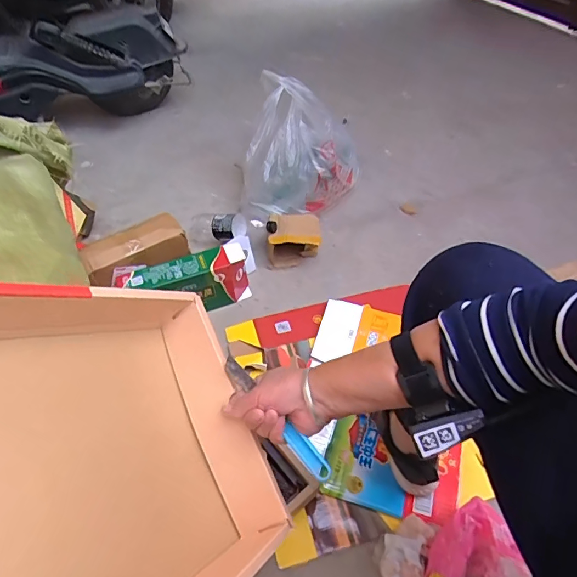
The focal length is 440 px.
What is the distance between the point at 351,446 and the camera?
840 mm

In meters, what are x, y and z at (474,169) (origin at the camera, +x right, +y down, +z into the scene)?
(0.619, -0.396, 1.454)

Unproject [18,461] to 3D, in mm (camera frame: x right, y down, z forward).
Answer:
(-247, 158, 401)

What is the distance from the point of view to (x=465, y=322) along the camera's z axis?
39.5 centimetres

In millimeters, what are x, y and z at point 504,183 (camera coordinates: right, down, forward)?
(728, -353, 1473)

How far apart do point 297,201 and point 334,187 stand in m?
0.115

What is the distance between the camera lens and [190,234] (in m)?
1.280

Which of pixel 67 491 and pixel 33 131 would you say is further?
pixel 33 131

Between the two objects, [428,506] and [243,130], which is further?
[243,130]

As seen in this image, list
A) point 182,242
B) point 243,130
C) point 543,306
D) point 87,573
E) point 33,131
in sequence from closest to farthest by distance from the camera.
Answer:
point 543,306 → point 87,573 → point 33,131 → point 182,242 → point 243,130

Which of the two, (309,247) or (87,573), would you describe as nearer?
(87,573)

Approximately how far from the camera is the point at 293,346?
3.285 ft

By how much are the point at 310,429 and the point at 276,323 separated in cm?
59.3

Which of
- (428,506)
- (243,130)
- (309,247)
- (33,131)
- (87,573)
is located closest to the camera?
(87,573)

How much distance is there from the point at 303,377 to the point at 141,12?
1.730 m

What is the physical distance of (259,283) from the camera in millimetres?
1157

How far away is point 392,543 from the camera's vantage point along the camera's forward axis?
0.705m

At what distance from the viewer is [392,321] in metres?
1.031

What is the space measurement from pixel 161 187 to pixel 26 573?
1.194 meters

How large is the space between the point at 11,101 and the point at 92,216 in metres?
0.736

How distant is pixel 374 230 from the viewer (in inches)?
50.65

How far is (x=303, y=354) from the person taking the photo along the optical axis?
98.2 centimetres
